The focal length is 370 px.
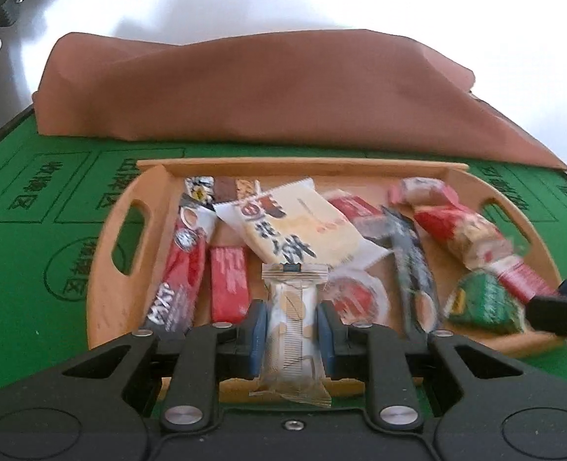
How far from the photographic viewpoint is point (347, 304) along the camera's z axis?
22.1 cm

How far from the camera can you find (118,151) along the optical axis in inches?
17.63

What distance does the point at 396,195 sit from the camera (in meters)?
0.349

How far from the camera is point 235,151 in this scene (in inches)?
17.87

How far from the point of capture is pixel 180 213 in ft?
0.936

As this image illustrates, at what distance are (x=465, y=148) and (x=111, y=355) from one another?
52.2cm

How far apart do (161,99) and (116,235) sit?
0.268 meters

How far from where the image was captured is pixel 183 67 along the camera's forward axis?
444 millimetres

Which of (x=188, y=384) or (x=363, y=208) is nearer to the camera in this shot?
(x=188, y=384)

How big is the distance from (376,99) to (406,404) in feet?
1.646

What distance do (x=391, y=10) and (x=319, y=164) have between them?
2.288ft

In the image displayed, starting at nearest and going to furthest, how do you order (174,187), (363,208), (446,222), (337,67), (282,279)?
1. (282,279)
2. (446,222)
3. (363,208)
4. (174,187)
5. (337,67)

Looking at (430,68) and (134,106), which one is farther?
(430,68)

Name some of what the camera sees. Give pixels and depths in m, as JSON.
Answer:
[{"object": "red stick pack", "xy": [178, 284], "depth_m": 0.242}, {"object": "green pea bag", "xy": [483, 303], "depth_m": 0.234}, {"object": "brown cloth", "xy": [276, 92], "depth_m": 0.474}, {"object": "dark sachet", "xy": [414, 269], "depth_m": 0.265}, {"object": "beige biscuit packet", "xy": [293, 333], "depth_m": 0.141}, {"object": "wooden tray", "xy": [119, 274], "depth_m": 0.238}]

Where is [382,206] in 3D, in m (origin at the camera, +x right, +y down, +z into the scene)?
(0.091, -0.022, 0.329)

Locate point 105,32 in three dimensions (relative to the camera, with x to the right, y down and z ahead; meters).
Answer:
(-0.481, -0.525, 0.797)

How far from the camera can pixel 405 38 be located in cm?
56.6

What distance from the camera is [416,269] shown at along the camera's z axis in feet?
0.872
